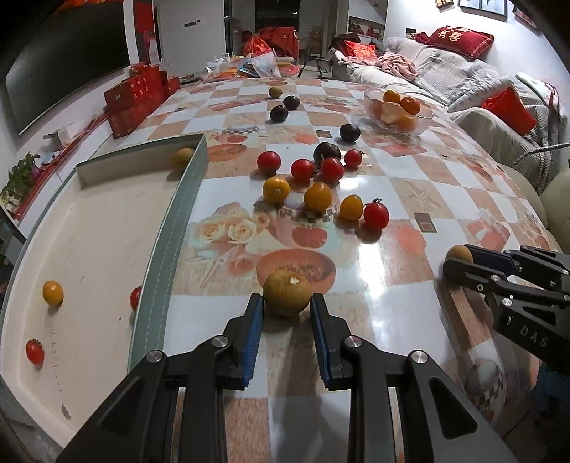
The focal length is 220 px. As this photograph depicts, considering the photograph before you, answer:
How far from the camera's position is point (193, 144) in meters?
0.195

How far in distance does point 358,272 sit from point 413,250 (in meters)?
0.056

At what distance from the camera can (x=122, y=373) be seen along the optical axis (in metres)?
0.087

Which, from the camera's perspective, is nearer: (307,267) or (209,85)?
(307,267)

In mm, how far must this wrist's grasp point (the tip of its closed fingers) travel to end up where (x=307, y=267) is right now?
28

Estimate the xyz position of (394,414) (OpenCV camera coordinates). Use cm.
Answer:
(6.0, 9.4, 8.3)

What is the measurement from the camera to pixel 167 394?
2.14 inches

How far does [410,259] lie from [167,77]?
117.62 inches

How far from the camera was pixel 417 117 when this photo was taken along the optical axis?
0.248 m

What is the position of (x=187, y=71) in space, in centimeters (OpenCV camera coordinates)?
(-195.5, -337.2, 296.1)

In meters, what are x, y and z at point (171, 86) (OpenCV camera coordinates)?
(-1.441, -1.956, 1.916)

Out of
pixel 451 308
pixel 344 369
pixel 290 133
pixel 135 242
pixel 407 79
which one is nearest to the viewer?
pixel 344 369

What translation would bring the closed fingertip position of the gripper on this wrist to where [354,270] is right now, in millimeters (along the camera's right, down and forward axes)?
(46, -16, 15)

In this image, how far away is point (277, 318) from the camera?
12.4cm

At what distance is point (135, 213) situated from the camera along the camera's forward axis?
0.545ft

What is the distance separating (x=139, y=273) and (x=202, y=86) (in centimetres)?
55.8

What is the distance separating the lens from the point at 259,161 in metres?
0.195

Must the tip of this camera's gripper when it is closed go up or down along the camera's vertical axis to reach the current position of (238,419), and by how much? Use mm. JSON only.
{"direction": "down", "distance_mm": 56}

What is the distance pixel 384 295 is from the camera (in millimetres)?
134

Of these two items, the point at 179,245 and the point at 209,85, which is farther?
the point at 209,85

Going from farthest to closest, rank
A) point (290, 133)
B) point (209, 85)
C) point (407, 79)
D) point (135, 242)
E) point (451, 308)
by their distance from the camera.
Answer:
point (407, 79) > point (209, 85) > point (290, 133) > point (135, 242) > point (451, 308)

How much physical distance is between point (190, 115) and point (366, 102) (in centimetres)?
30.3

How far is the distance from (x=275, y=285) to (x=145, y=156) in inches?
8.42

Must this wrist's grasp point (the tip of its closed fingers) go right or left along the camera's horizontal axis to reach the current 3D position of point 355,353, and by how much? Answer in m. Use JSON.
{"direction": "right", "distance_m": 0.024}

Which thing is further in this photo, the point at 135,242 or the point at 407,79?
the point at 407,79

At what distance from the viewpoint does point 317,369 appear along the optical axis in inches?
4.14

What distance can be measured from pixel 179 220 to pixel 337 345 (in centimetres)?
12.9
